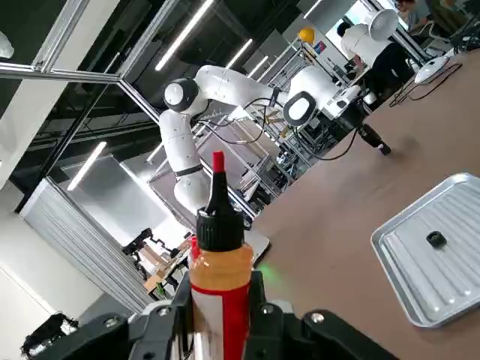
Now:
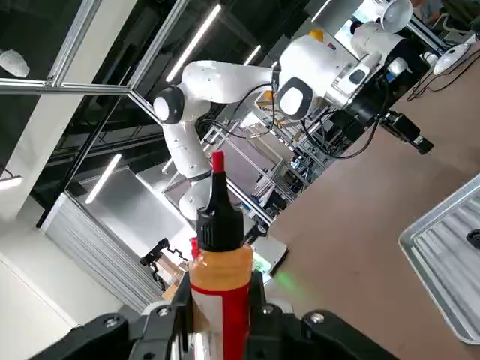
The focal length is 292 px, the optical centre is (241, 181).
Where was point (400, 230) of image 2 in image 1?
[372, 229]
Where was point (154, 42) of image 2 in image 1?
[148, 30]
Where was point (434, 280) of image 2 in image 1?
[397, 274]
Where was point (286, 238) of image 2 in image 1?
[269, 232]
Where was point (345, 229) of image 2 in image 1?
[324, 226]
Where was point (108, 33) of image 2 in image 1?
[97, 17]
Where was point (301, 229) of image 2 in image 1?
[284, 225]
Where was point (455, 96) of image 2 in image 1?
[431, 106]
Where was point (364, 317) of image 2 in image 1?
[336, 306]
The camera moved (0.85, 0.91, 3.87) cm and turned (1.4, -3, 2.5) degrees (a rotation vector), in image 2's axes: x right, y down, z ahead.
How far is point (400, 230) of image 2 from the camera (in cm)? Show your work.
Same point in image 1: (372, 229)
Lens distortion: small
With the camera's turn undone = (372, 229) rotated by (-1.4, 3, -2.5) degrees = (394, 231)
Parallax in x = 394 − 400 = -6 px, too small to triangulate
Estimated depth ≈ 54.7 cm
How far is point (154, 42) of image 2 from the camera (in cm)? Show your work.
Same point in image 1: (148, 30)
Lens distortion: small
With the camera's turn undone = (148, 30) rotated by (-1.4, 3, -2.5) degrees = (159, 45)
Parallax in x = 159 − 154 = 5 px, too small to triangulate
Estimated depth ≈ 157.3 cm
